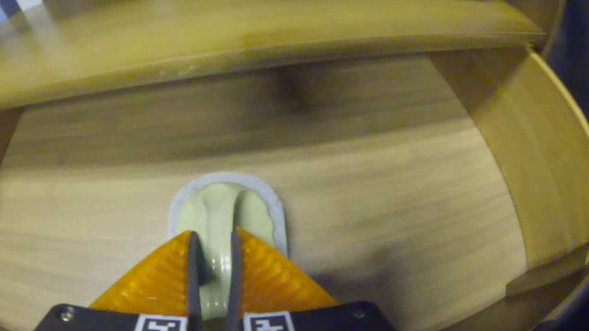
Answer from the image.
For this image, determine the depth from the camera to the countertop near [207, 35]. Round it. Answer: Looks like 6 inches.
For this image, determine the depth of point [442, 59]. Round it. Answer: Looks like 11 inches.
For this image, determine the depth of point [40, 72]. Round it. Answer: Looks like 5 inches.
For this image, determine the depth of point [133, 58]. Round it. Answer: Looks like 5 inches.
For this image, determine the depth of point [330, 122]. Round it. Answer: Looks like 10 inches.
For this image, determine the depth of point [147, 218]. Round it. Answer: Looks like 8 inches.
